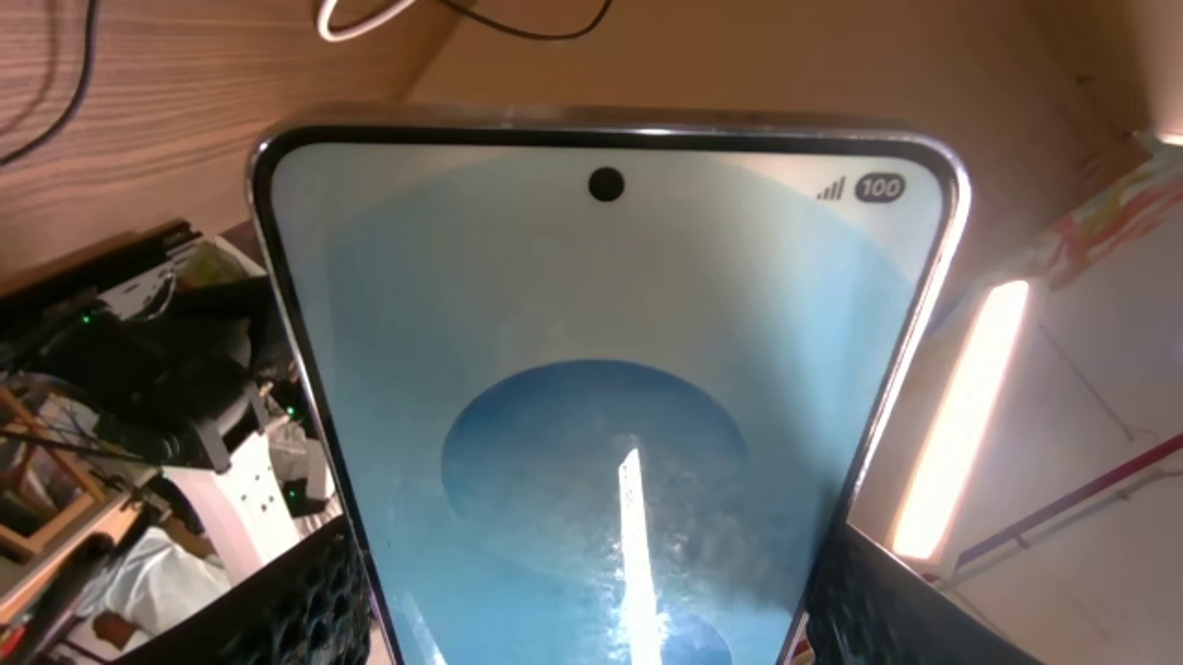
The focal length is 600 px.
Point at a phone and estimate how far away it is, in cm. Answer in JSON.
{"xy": [605, 302], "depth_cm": 6.5}
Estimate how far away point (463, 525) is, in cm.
8.1
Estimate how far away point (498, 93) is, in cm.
81.1
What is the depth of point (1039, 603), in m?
1.845
